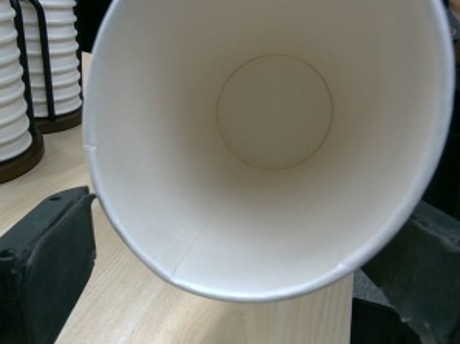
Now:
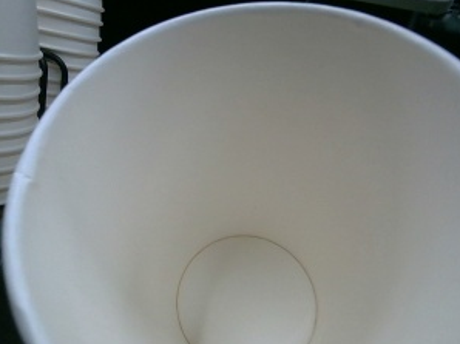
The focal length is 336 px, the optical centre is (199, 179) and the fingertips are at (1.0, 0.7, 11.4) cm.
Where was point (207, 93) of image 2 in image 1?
out of view
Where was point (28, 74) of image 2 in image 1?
[0, 14]
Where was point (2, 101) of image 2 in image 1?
out of view
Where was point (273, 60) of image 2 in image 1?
out of view
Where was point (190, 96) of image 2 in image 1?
out of view
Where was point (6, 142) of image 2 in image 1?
out of view
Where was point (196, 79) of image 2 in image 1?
out of view
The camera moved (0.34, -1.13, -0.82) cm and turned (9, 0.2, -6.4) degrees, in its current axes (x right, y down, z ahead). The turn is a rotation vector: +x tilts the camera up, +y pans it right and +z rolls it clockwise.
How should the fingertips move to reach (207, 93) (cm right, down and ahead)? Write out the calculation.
In image 1: out of view, so can't triangulate
Depth ≈ 8.4 cm
Right of the camera = (x - centre x) × depth / focal length = (207 - 199) × 8.4 / 336 = 0.2 cm
Down from the camera = (y - centre y) × depth / focal length = (93 - 179) × 8.4 / 336 = -2.1 cm
From the fingertips = (right, down, depth) - fingertips = (0.2, -2.1, 8.4) - (1.0, 0.7, 11.4) = (-0.8, -2.8, -3.0) cm
Between the fingers? no
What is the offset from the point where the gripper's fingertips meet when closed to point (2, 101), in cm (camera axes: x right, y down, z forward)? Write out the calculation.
In image 1: out of view, so can't triangulate
Depth ≈ 23.9 cm
Right of the camera = (x - centre x) × depth / focal length = (2 - 199) × 23.9 / 336 = -14.0 cm
Down from the camera = (y - centre y) × depth / focal length = (101 - 179) × 23.9 / 336 = -5.5 cm
From the fingertips = (right, down, depth) - fingertips = (-14.0, -5.5, 23.9) - (1.0, 0.7, 11.4) = (-15.0, -6.2, 12.5) cm
Between the fingers? no
